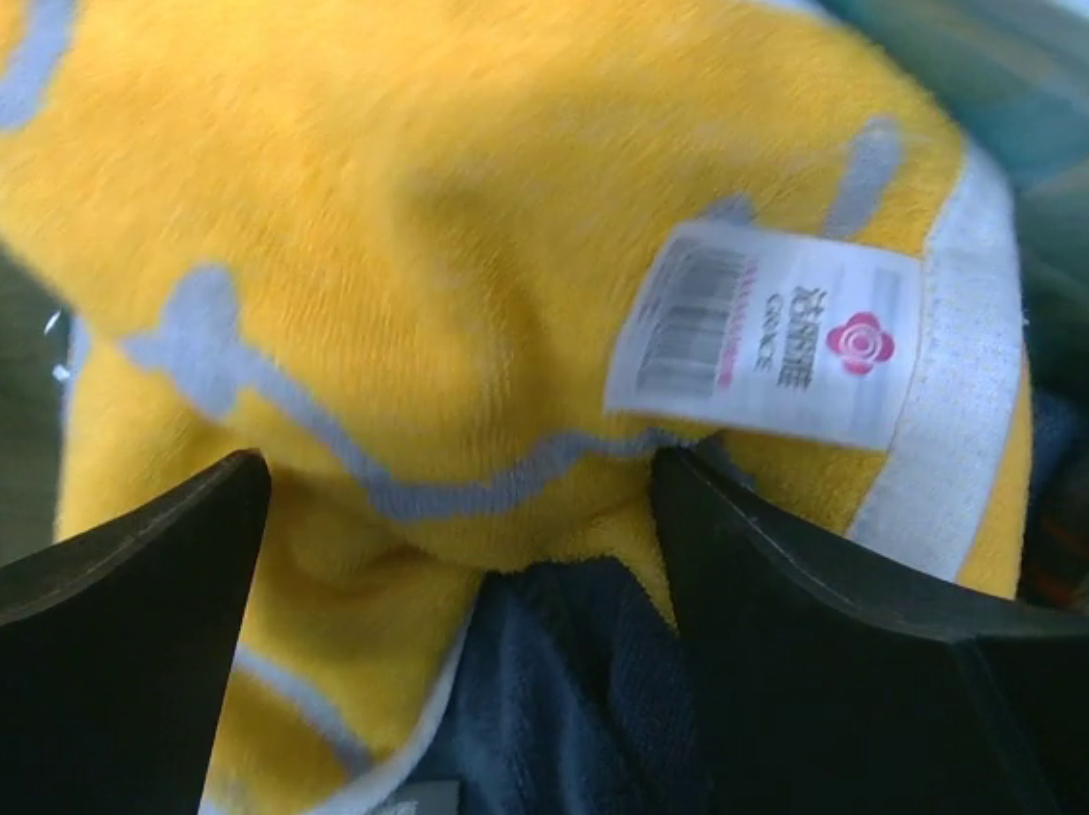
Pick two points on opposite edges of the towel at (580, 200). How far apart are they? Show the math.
True size ≈ 15.1 cm
Opposite edges: (77, 375), (915, 84)
Apparent size = √((915 - 77)² + (375 - 84)²) = 887 px
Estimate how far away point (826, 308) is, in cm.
10.4
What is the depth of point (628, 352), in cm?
11.2
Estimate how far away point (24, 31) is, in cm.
12.0
